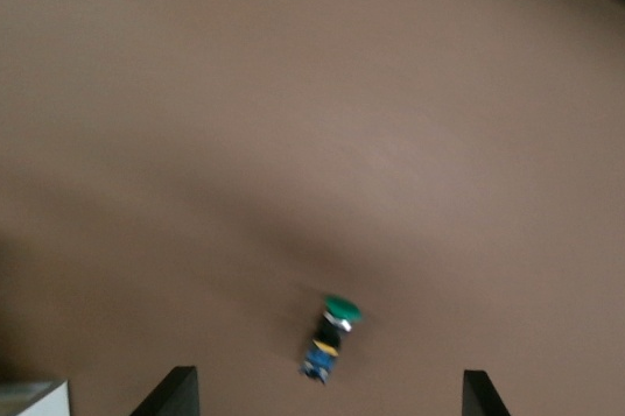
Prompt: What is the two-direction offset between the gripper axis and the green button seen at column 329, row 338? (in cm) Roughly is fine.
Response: 2 to the left, then 9 down

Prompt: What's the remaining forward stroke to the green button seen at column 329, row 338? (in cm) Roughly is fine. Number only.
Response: 27

